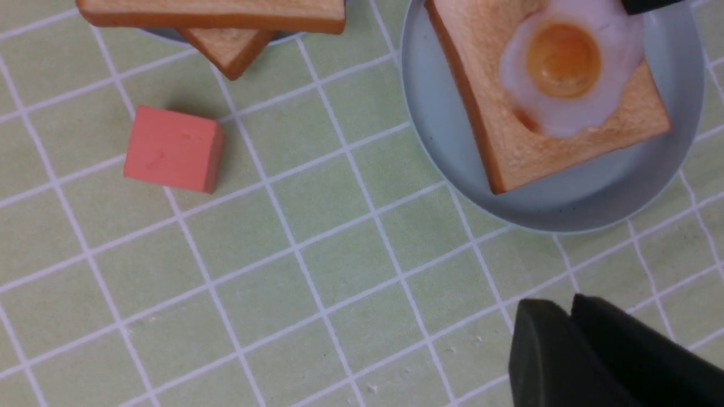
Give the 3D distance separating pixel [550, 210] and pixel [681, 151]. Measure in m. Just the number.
0.087
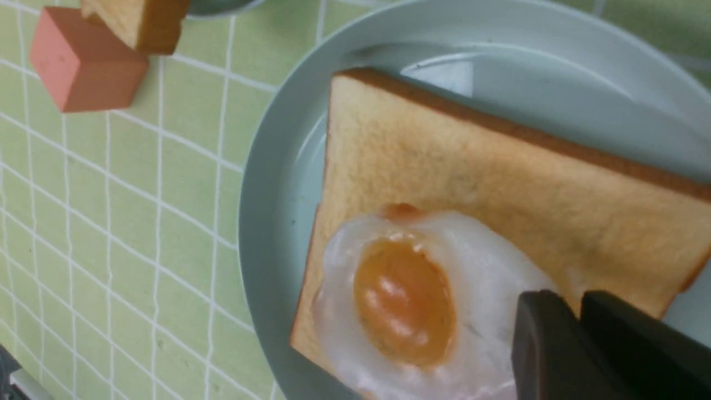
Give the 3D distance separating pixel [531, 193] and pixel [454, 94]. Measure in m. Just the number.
0.049
